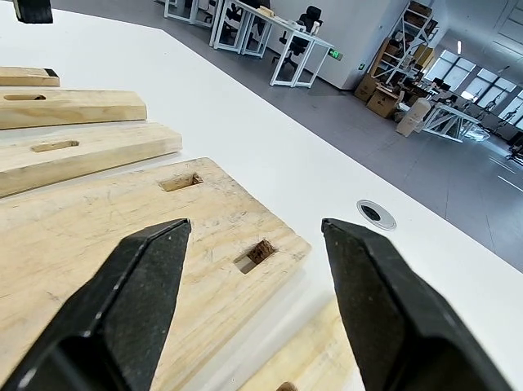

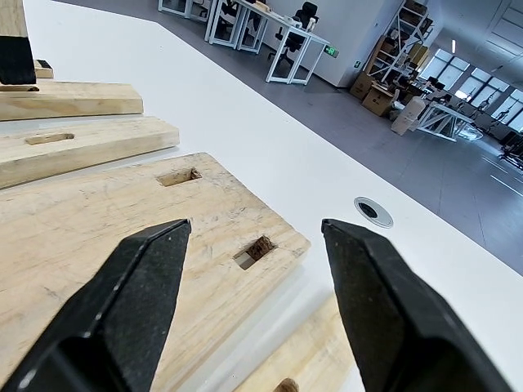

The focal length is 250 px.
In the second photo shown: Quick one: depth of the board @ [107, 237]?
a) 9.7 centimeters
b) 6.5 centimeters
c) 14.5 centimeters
c
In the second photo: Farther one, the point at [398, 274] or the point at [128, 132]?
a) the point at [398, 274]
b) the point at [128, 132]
b
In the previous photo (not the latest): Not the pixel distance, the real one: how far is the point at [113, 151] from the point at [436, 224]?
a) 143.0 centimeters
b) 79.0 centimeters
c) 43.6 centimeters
c
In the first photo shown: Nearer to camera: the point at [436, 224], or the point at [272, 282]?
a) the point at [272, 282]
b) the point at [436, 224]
a
